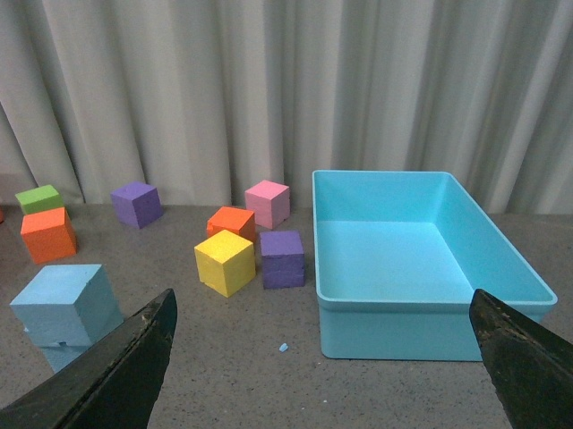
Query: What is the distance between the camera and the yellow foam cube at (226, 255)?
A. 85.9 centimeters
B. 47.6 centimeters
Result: B. 47.6 centimeters
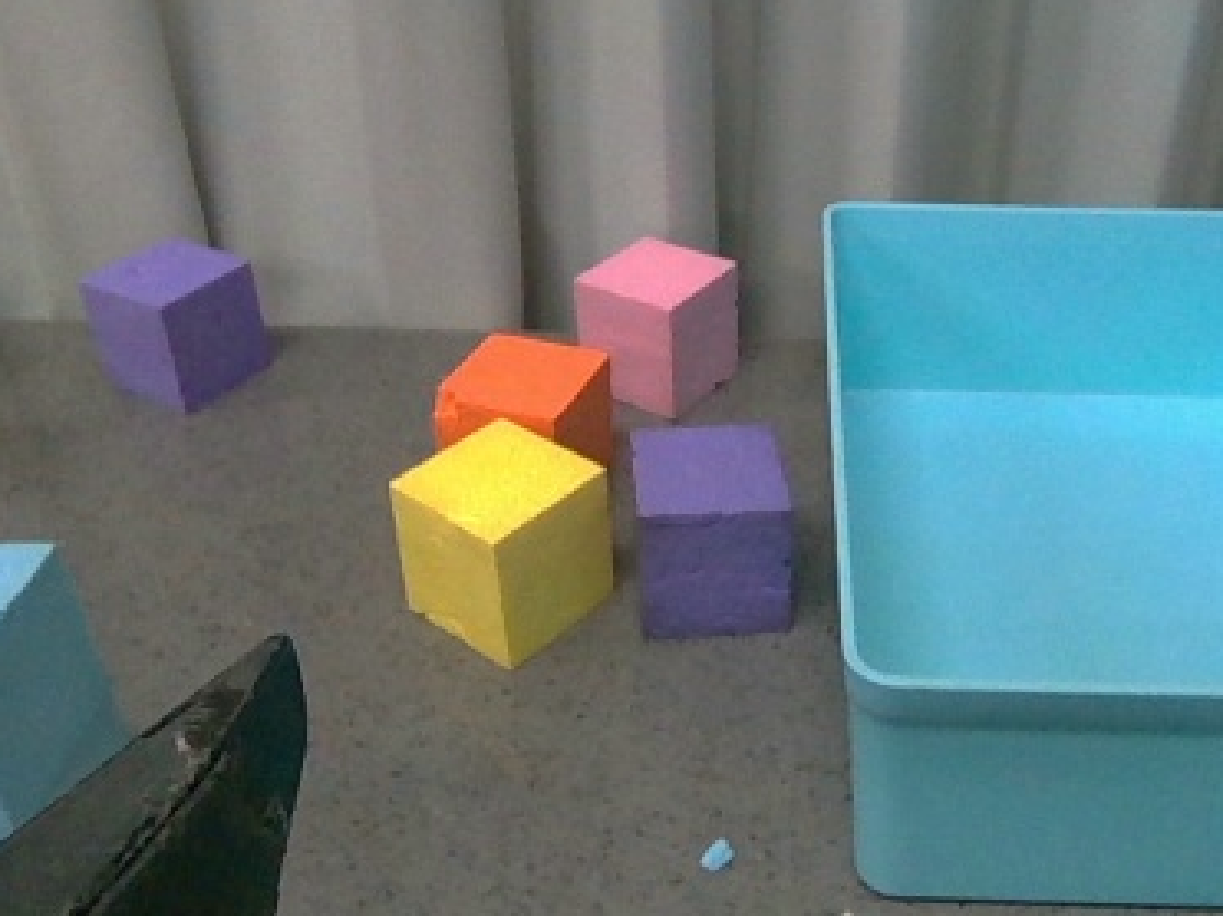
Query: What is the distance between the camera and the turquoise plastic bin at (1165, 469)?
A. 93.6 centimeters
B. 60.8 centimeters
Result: B. 60.8 centimeters
